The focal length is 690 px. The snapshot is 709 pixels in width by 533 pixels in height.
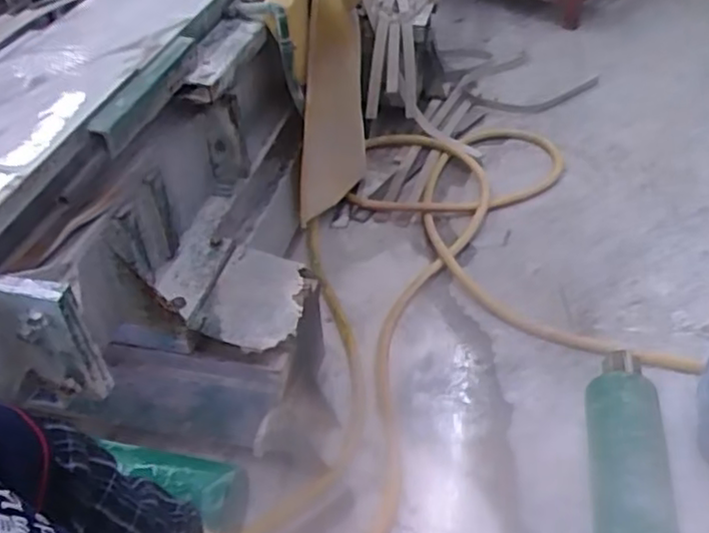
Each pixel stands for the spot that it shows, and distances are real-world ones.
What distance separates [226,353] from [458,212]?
99.9cm

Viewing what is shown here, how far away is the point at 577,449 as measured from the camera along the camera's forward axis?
1.517 metres

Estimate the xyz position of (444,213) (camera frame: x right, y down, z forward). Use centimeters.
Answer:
(27.4, -16.1, 210.2)

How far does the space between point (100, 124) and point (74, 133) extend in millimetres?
51

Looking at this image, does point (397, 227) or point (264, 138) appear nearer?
point (264, 138)

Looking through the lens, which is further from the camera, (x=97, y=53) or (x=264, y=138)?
(x=264, y=138)

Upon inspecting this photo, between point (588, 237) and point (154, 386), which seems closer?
point (154, 386)

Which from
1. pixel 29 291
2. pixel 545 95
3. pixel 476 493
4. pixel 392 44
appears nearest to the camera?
pixel 29 291

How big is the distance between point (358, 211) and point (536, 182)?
58.3 centimetres

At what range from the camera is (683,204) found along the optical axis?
6.905ft

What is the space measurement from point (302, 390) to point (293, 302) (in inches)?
7.30

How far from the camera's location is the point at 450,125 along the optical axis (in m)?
2.563

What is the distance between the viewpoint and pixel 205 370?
52.93 inches

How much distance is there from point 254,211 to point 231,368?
20.99 inches

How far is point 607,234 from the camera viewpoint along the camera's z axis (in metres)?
2.025

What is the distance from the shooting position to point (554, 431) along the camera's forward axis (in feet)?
5.118

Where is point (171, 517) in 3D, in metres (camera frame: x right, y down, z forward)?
(-0.121, 0.166, 0.453)

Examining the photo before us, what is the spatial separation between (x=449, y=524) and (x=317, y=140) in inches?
41.17

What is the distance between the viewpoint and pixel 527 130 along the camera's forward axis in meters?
2.449

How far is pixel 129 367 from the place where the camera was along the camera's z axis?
1369mm

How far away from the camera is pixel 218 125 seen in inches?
57.66

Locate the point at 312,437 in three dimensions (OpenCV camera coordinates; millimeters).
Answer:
(-88, 360, 1447)

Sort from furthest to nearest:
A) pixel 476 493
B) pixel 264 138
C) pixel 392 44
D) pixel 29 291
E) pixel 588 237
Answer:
pixel 392 44
pixel 588 237
pixel 264 138
pixel 476 493
pixel 29 291
